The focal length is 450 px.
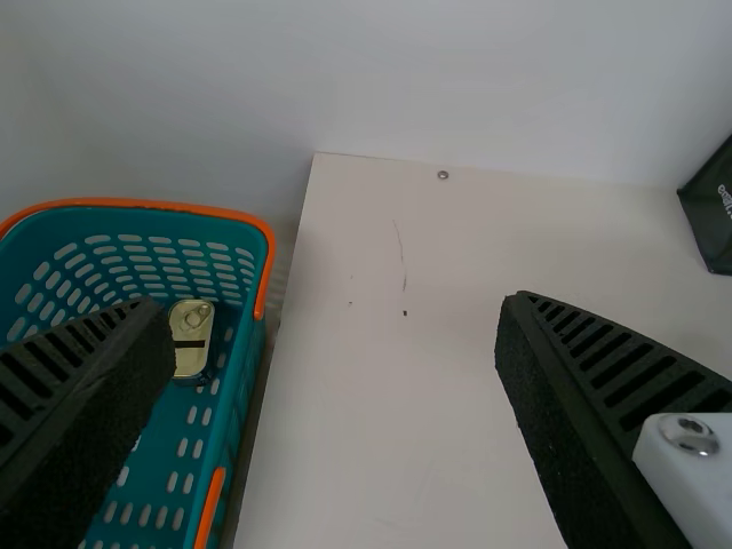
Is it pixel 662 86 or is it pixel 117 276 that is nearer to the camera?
pixel 662 86

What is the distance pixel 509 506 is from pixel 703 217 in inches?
16.76

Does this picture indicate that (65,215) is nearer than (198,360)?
Yes

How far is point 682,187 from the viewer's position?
587mm

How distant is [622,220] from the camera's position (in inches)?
22.01

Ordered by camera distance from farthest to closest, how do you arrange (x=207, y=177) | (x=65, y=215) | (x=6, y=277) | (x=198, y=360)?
(x=207, y=177)
(x=198, y=360)
(x=65, y=215)
(x=6, y=277)

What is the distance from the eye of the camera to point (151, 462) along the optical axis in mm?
499

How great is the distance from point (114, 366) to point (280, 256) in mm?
521

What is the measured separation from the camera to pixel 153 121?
0.572 m

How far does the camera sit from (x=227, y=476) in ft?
1.184

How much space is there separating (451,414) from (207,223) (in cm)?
31.7

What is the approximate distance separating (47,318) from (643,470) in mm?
555

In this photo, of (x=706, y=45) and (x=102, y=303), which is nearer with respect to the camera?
(x=706, y=45)

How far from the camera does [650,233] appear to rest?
21.66 inches

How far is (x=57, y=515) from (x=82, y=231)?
496 millimetres

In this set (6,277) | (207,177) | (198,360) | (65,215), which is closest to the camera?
(6,277)

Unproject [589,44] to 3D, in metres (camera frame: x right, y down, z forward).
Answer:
(0.227, -0.226, 0.448)

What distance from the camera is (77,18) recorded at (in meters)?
0.469

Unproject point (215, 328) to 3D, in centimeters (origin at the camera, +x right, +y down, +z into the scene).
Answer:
(-19.4, 7.9, 57.5)

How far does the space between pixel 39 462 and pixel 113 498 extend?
519 millimetres

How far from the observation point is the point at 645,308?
1.614ft

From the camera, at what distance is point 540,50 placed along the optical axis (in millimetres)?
458

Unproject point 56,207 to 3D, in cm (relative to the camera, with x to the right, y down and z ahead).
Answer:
(-31.9, -6.2, 45.6)
